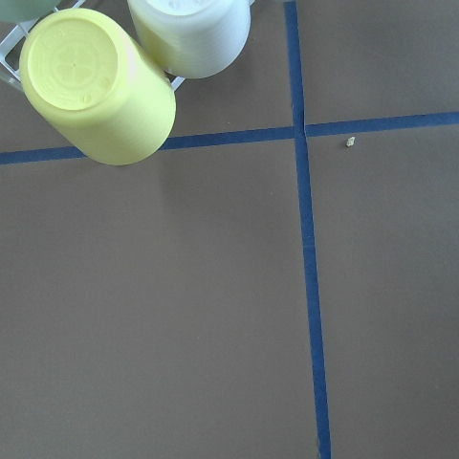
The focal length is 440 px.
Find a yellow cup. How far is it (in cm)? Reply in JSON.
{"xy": [90, 78], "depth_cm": 20.9}
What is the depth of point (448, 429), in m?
0.354
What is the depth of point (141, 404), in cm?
36.9
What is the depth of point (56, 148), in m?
0.371
